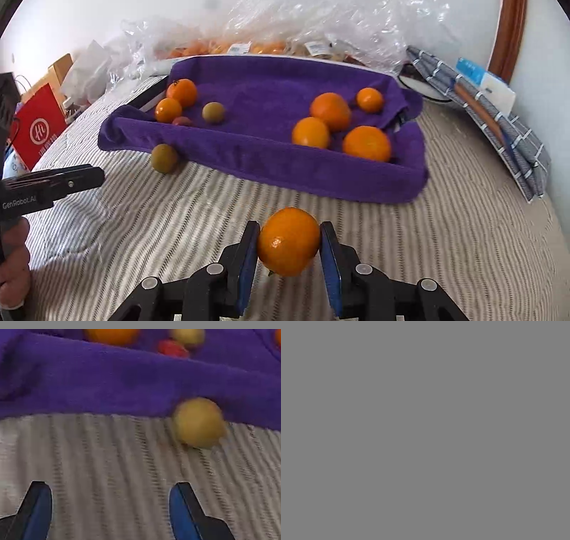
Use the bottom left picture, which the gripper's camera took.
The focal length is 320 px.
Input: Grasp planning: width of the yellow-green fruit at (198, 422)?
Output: 2.8 centimetres.
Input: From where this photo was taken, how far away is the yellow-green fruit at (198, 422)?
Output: 16.0 centimetres.
